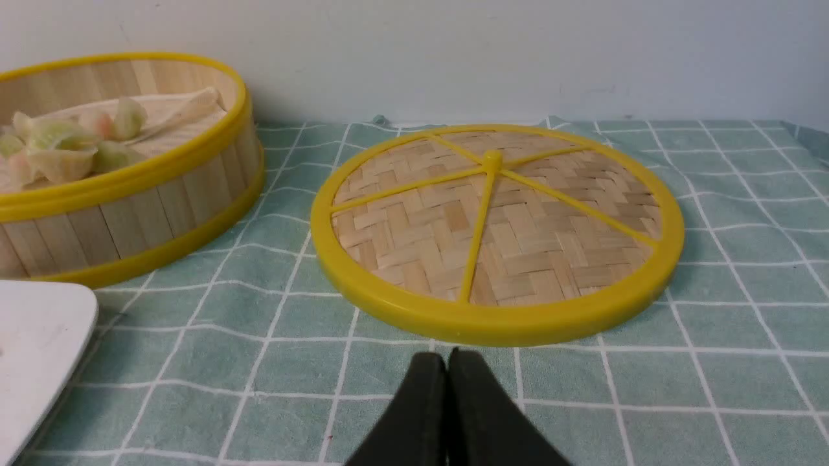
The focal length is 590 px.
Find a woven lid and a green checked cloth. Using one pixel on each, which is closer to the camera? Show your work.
Woven lid: pixel (511, 240), depth ≈ 35.7 cm
Green checked cloth: pixel (712, 388), depth ≈ 29.8 cm
Compare the depths: 29.8 < 35.7
Answer: green checked cloth
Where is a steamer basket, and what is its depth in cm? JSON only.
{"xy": [129, 203], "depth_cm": 36.4}
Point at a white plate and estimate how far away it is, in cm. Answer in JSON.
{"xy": [39, 336], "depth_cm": 33.3}
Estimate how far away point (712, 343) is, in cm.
32.2
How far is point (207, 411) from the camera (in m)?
0.30
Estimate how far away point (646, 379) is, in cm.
30.3
